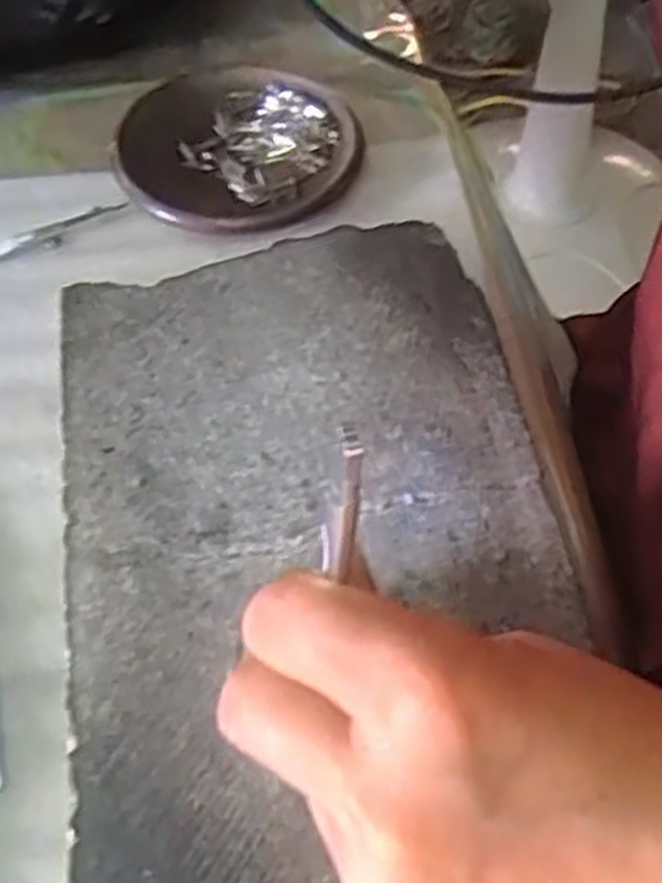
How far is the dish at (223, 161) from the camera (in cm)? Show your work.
Opposite edges: (113, 146), (364, 146)
Physical span ≈ 12.0 cm
Span in the image = 364 - 113 = 251 px
Focal length ≈ 950 px
Depth = focal length · physical span / span in the image = 950 · 12.0 / 251 = 45.4 cm
